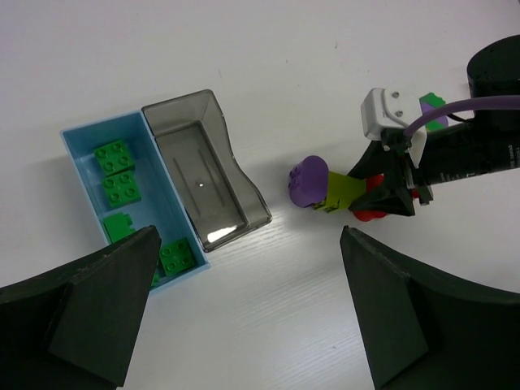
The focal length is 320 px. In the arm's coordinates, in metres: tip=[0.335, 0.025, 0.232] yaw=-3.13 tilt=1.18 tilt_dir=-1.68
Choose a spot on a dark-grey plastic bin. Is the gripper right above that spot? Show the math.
Dark-grey plastic bin: at (244, 195)
Going straight down, the gripper lands at: (206, 262)
Offset right in the image ≈ 0.051 m
Offset up in the image ≈ 0.089 m
Image right, in the arm's axes = (cos(yaw), sin(yaw)) = (cos(-3.13), sin(-3.13)) = (-1.000, -0.012)
Image up, in the arm's axes = (-sin(yaw), cos(yaw)) = (0.012, -1.000)
Move = offset right · image right + offset up · image up = 0.051 · (-1.000, -0.012) + 0.089 · (0.012, -1.000) = (-0.050, -0.090) m
Target = tip + move = (0.335, 0.025) + (-0.050, -0.090) = (0.285, -0.065) m
Length of the move = √((-0.050)² + (-0.090)²) = 0.103 m
Lined up (within 0.02 m)? 0.103 ≥ 0.02, so no
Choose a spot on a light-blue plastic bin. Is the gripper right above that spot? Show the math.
Light-blue plastic bin: at (75, 158)
Going straight down, the gripper lands at: (206, 262)
Offset right in the image ≈ -0.125 m
Offset up in the image ≈ 0.093 m
Image right, in the arm's axes = (cos(yaw), sin(yaw)) = (cos(-3.13), sin(-3.13)) = (-1.000, -0.012)
Image up, in the arm's axes = (-sin(yaw), cos(yaw)) = (0.012, -1.000)
Move = offset right · image right + offset up · image up = -0.125 · (-1.000, -0.012) + 0.093 · (0.012, -1.000) = (0.126, -0.091) m
Target = tip + move = (0.335, 0.025) + (0.126, -0.091) = (0.461, -0.066) m
Length of the move = √(0.126² + (-0.091)²) = 0.155 m
Lined up (within 0.02 m)? 0.155 ≥ 0.02, so no
